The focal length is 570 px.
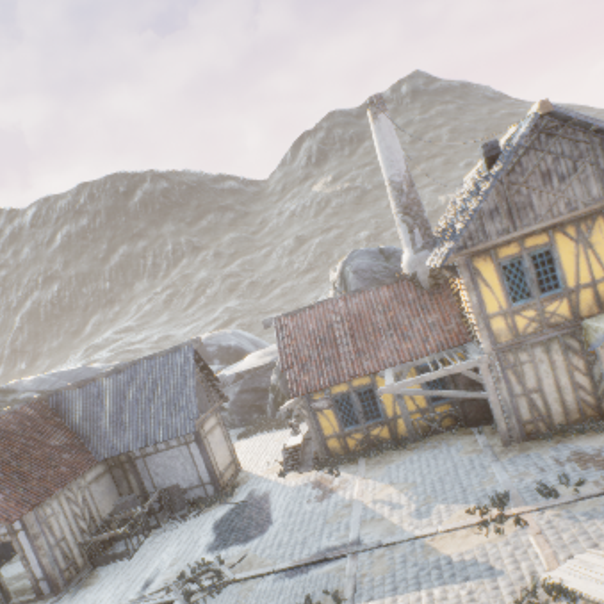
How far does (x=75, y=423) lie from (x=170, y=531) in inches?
255

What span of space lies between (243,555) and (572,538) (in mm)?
8623

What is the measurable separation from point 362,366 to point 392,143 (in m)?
8.16

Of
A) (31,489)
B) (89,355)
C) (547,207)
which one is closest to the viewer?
(547,207)

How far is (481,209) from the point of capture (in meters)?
16.6

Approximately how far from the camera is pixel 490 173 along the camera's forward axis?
17.5 meters

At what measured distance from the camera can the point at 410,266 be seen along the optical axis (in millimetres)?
21811

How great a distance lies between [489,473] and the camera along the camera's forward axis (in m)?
15.7

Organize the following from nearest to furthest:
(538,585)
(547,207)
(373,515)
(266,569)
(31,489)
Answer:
(538,585)
(266,569)
(373,515)
(547,207)
(31,489)

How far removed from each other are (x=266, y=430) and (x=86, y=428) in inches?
408

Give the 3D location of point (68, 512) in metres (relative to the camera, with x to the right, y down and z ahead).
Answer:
(-8.11, 7.30, 18.54)

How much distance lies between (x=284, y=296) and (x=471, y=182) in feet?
179

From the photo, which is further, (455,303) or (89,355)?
(89,355)

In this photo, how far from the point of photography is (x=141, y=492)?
71.6 feet

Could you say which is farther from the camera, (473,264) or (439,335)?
(439,335)

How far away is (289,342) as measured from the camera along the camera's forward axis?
72.7 ft

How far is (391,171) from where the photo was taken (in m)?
21.9

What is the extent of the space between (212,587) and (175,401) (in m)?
8.65

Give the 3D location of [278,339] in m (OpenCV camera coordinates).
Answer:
(-0.96, 1.58, 22.39)

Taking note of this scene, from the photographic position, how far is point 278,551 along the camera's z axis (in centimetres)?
1494

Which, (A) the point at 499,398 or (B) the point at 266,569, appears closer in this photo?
(B) the point at 266,569

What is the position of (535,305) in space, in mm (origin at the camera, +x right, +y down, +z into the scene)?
(6635, 217, 16842)

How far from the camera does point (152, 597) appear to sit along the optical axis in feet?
47.2
